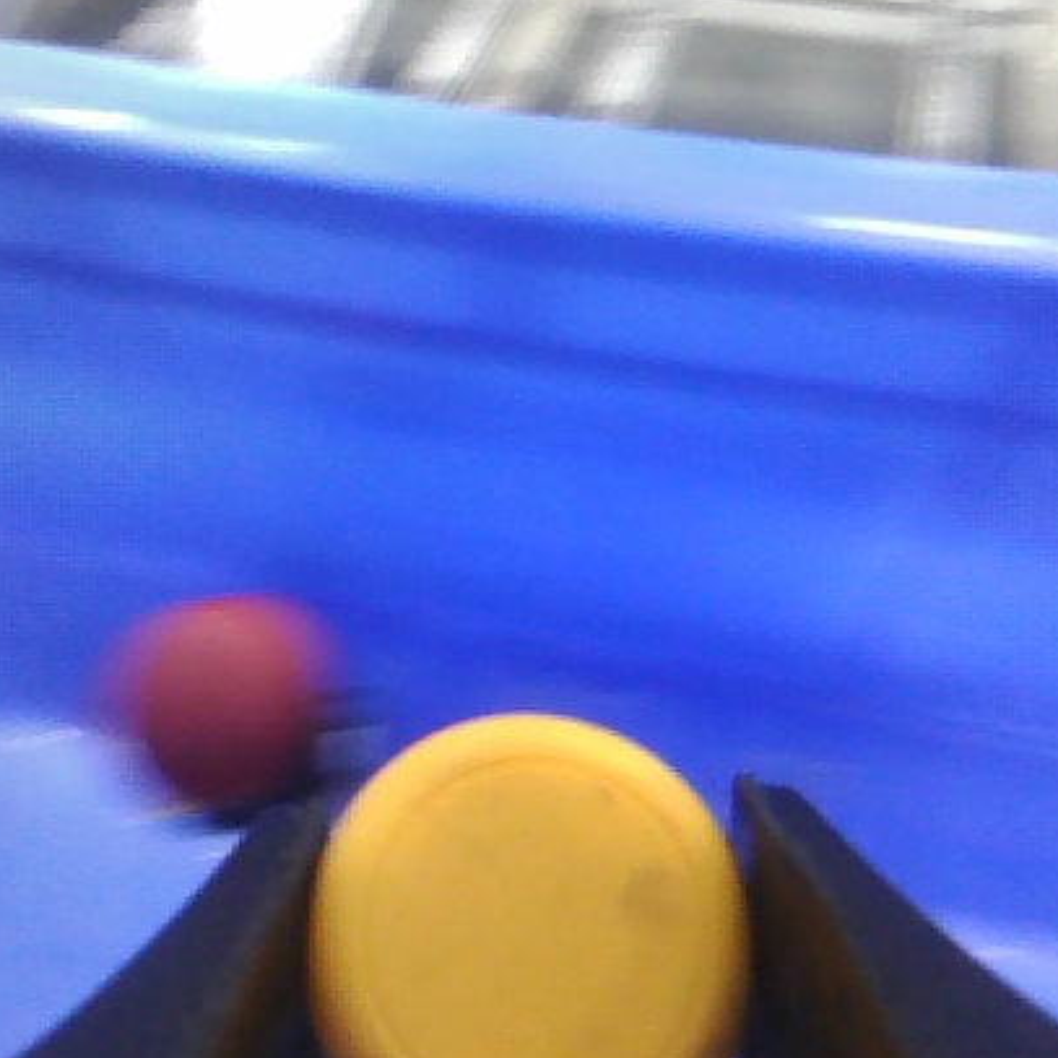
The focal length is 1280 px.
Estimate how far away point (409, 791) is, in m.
0.10
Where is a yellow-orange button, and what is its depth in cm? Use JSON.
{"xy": [529, 908], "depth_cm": 10.0}
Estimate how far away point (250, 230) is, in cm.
17.8
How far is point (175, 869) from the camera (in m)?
0.28
